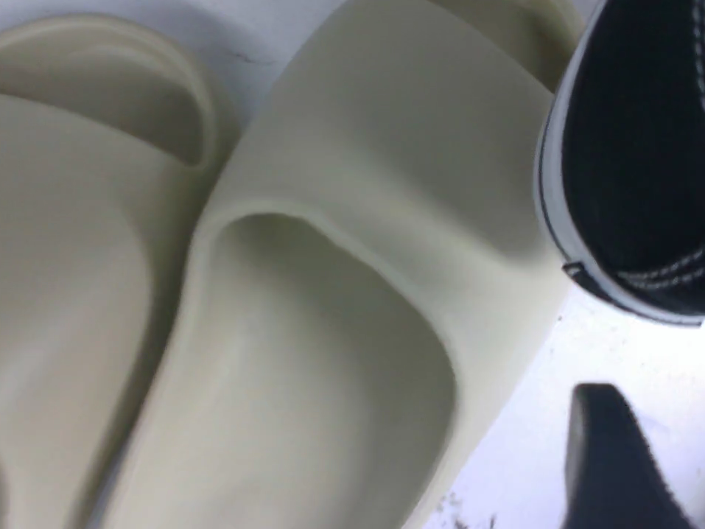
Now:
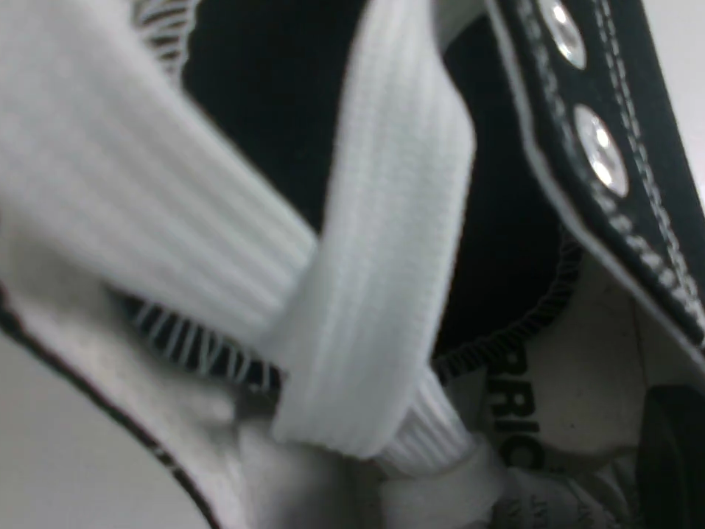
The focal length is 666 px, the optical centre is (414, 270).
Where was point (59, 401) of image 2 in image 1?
out of view
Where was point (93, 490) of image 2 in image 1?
out of view
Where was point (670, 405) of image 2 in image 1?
on the gripper
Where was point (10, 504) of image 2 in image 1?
out of view
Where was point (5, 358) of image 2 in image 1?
out of view
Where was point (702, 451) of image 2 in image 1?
on the gripper
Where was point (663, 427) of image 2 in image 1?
on the gripper
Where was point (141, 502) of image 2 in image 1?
out of view
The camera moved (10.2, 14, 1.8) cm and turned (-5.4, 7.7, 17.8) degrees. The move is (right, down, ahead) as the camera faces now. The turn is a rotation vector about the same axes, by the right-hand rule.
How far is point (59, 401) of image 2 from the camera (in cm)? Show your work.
Match in image 1: out of view, so can't triangulate
Depth by eye ≈ 21.9 cm
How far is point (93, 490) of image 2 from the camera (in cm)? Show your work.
Match in image 1: out of view, so can't triangulate
Depth by eye ≈ 22.1 cm
